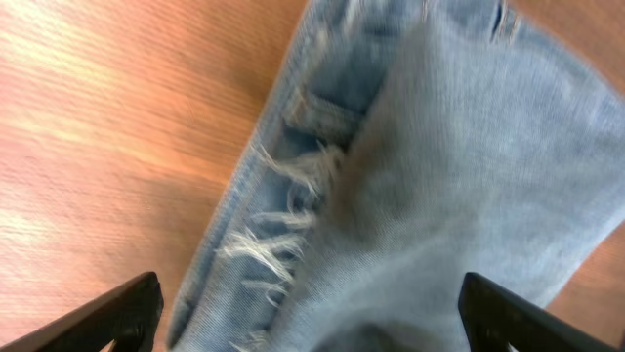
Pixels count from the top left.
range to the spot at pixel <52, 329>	6 centimetres
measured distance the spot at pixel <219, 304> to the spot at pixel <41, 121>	11 centimetres
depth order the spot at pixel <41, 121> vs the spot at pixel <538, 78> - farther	the spot at pixel <538, 78>
